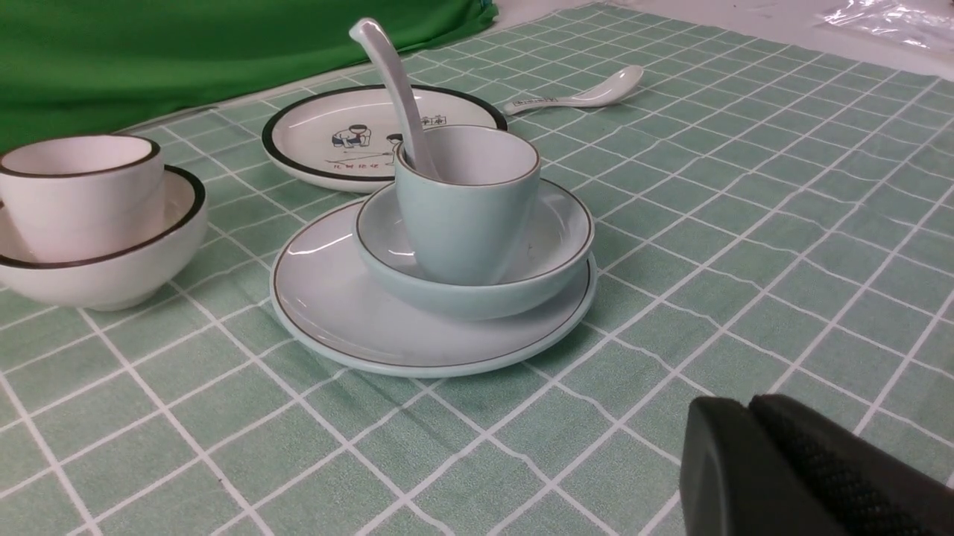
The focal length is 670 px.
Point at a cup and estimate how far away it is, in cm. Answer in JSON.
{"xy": [465, 211], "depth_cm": 31.7}
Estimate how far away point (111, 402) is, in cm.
32.0
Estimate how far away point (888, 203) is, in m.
0.483
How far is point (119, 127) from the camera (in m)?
0.577
